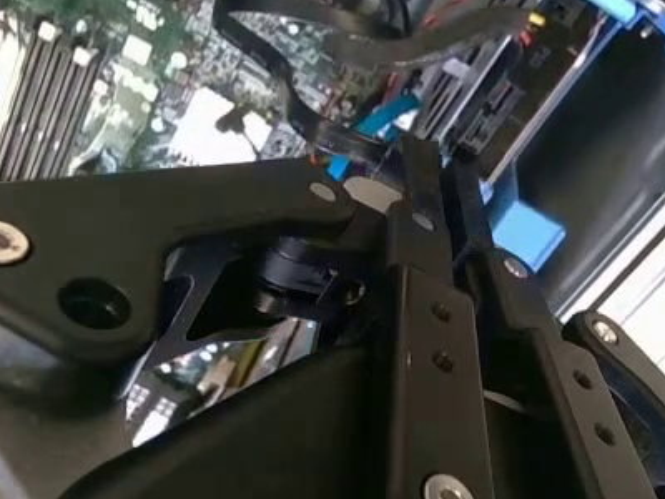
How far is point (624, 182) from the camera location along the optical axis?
9.16 inches

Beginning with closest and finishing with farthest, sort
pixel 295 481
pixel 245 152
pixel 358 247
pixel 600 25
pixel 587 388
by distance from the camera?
pixel 295 481 < pixel 587 388 < pixel 358 247 < pixel 600 25 < pixel 245 152

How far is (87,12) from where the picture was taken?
14.01 inches

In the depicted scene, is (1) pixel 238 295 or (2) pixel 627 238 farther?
(2) pixel 627 238

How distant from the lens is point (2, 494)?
0.220 feet

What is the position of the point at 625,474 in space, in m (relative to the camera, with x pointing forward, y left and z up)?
(0.077, -0.035, -0.027)

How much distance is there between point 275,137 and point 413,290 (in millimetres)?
281

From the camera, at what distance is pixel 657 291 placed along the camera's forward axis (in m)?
0.384

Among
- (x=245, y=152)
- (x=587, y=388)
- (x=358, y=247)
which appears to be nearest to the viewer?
(x=587, y=388)

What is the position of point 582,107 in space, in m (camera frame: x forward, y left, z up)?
(0.308, -0.123, 0.070)

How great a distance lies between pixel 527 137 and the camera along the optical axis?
0.706 feet

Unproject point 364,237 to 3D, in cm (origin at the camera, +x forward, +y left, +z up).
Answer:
(11.9, -0.6, 0.2)

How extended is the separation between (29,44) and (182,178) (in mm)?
320

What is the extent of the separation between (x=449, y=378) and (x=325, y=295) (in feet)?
0.120

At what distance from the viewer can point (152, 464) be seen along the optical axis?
6.6cm

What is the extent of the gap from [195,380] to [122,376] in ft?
1.318

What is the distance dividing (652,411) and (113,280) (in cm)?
8.2

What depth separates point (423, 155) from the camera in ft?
0.491

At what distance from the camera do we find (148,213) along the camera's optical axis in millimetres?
89

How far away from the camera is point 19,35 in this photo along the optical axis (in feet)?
1.213

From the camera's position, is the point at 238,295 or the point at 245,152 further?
the point at 245,152

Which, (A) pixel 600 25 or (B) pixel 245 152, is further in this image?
(B) pixel 245 152

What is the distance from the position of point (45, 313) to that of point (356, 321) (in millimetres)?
49
